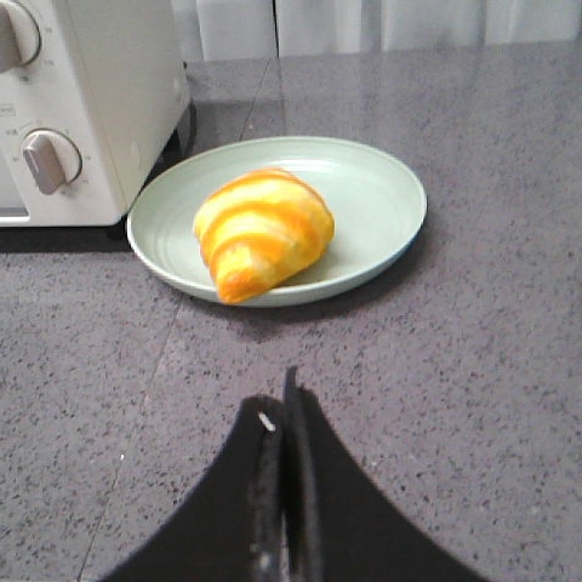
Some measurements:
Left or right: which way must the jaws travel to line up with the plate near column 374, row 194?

right

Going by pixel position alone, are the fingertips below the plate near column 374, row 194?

yes

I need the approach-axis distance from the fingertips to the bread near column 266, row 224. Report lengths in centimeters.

21.1 centimetres

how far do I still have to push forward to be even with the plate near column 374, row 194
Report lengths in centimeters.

32.0 centimetres

